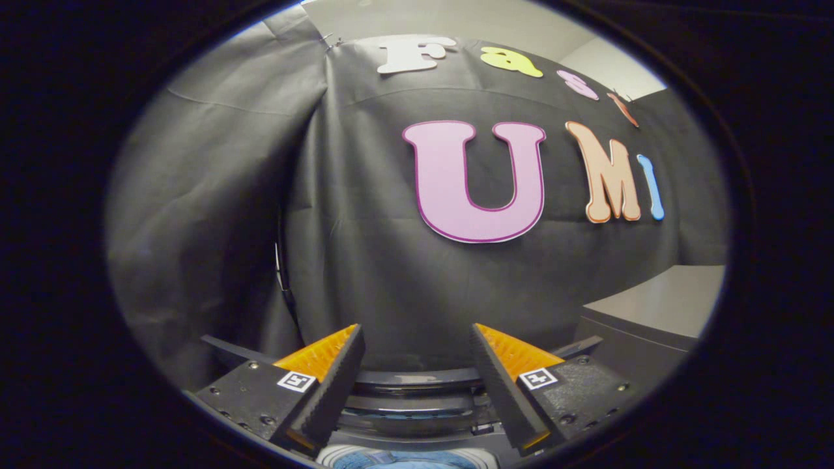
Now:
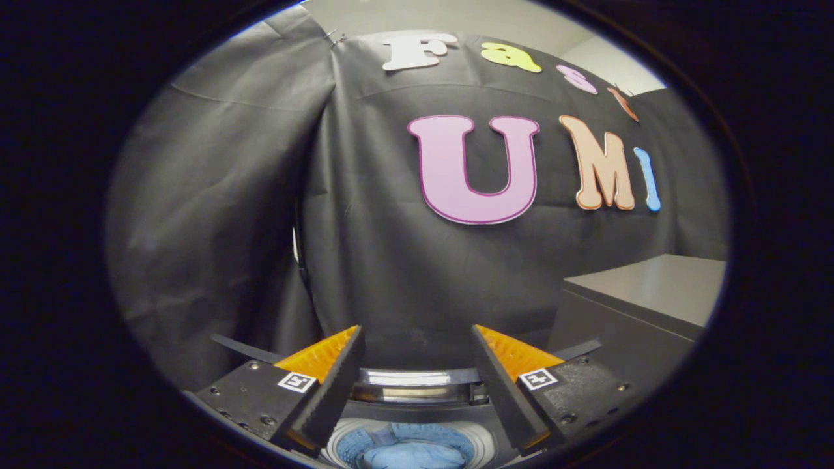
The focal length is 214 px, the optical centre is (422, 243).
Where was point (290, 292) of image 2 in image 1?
[272, 315]
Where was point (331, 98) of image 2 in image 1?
[321, 102]
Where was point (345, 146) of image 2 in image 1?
[333, 155]
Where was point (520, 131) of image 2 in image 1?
[526, 139]
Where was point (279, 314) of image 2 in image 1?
[262, 339]
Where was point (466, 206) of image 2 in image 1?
[468, 223]
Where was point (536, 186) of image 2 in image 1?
[544, 199]
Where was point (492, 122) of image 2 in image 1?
[495, 129]
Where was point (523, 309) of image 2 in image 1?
[528, 333]
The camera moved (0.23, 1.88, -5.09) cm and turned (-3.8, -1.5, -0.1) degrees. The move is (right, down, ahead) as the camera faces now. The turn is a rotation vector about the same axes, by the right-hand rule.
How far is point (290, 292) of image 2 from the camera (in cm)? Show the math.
Match in image 1: (272, 315)
Lens distortion: too large to triangulate
Depth ≈ 39.3 cm
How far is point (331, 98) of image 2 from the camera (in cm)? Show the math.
Match in image 1: (321, 102)
Lens distortion: too large to triangulate
Depth ≈ 41.3 cm
